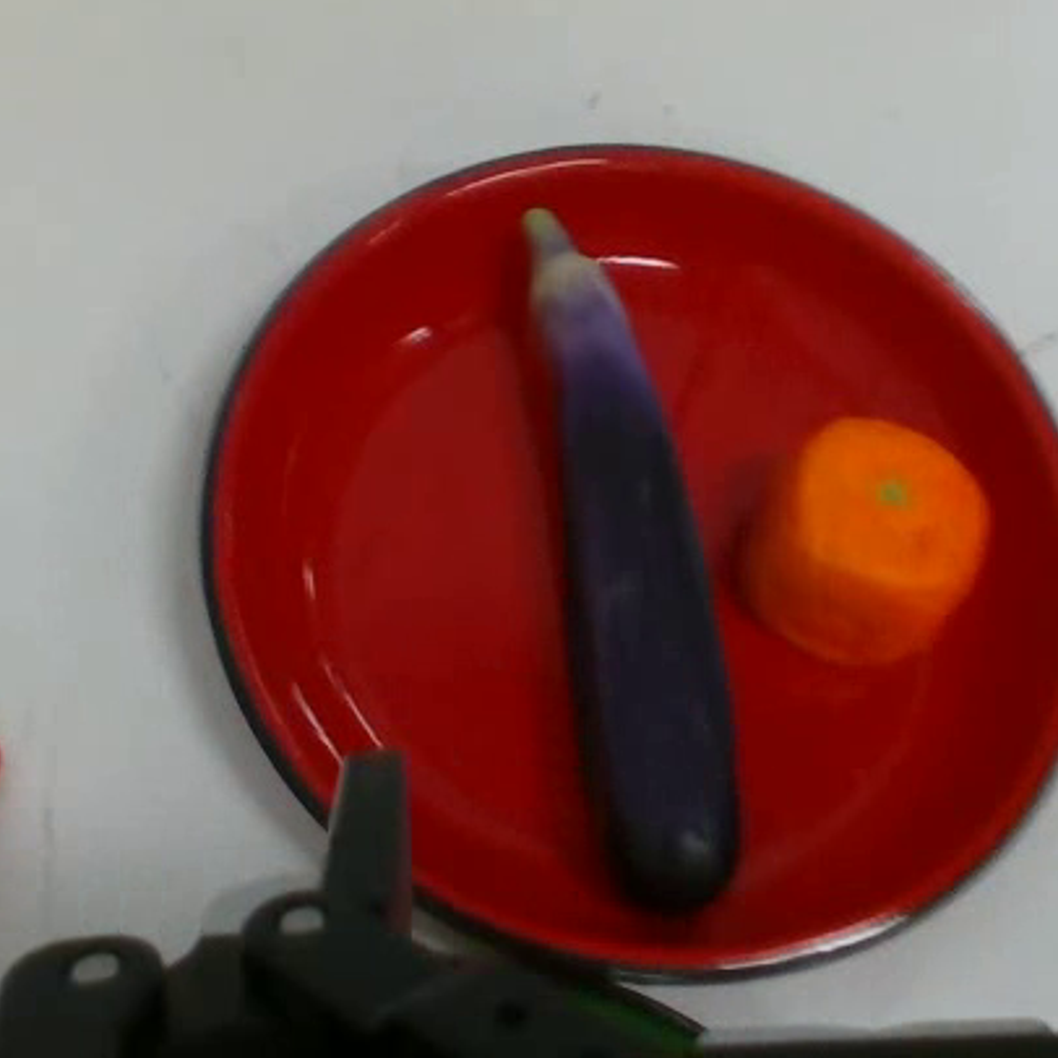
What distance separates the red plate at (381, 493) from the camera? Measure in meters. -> From the viewpoint of this photo, the red plate at (381, 493) is 0.454 meters away.
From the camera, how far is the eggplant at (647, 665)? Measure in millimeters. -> From the viewpoint of this photo, the eggplant at (647, 665) is 397 millimeters away.
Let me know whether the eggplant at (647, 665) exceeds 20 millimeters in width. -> yep
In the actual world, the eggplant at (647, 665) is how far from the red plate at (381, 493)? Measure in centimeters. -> The eggplant at (647, 665) and the red plate at (381, 493) sit about 10.3 centimeters from each other.
